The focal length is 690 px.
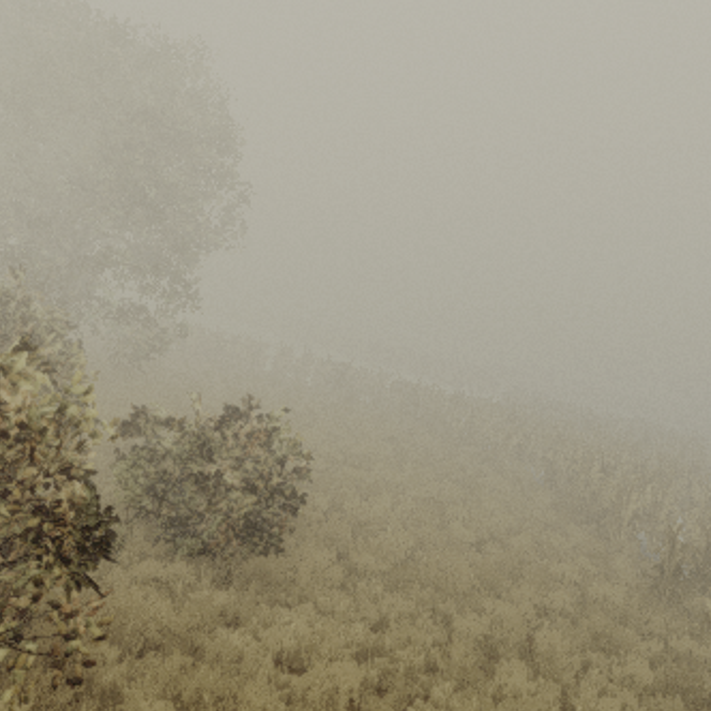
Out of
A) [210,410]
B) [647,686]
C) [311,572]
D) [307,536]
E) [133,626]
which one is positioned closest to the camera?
[133,626]

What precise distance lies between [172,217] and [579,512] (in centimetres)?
1678

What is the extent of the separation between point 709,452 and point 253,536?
29200mm

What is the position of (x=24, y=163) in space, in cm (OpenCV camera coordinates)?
(-1313, -785, 2797)

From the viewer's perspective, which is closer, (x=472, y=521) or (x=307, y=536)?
(x=307, y=536)

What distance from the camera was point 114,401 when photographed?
68.1 ft

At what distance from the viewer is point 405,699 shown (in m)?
9.32

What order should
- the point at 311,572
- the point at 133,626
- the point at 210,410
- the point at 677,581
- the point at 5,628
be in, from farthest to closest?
the point at 210,410 > the point at 677,581 > the point at 311,572 > the point at 133,626 > the point at 5,628

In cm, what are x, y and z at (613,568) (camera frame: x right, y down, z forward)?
(574, 454, 1564)

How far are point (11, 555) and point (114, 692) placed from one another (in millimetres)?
1884

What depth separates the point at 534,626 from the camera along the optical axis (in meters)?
11.8

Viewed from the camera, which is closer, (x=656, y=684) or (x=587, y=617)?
(x=656, y=684)

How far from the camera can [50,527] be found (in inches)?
289

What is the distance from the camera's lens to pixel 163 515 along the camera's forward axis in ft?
35.8

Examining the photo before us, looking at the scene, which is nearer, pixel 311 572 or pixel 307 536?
pixel 311 572

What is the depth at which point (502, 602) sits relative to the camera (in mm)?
11614

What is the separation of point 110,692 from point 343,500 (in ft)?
25.5

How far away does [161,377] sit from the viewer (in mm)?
27377

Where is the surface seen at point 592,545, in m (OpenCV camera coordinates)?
(5.51, 4.22, 16.31)

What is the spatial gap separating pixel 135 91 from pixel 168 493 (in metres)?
18.1

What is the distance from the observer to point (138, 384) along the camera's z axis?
81.0ft

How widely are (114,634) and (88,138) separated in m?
23.1
